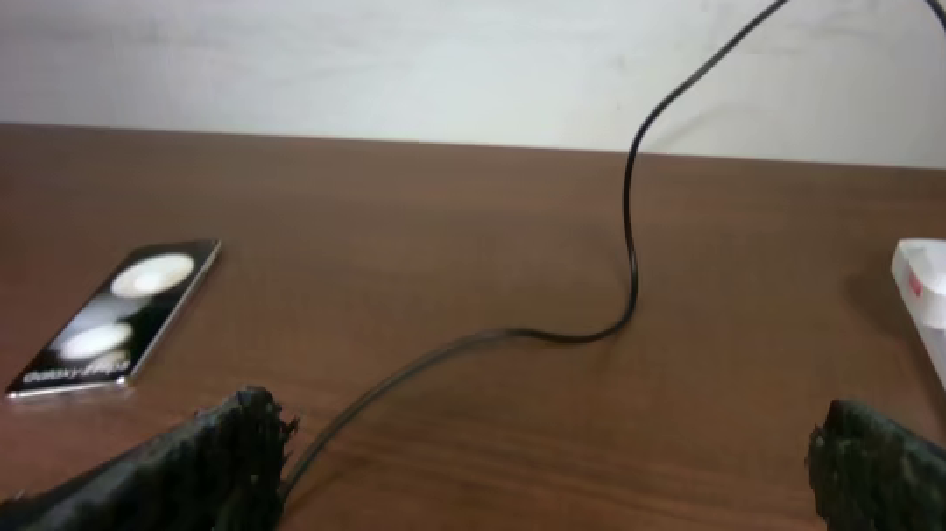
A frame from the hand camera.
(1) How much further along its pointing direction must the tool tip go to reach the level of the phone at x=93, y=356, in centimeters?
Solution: 21.8 centimeters
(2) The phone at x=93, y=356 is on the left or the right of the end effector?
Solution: Left
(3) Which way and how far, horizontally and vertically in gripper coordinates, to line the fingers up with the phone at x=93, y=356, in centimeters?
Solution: 29.8 centimeters to the left and 16.3 centimeters down
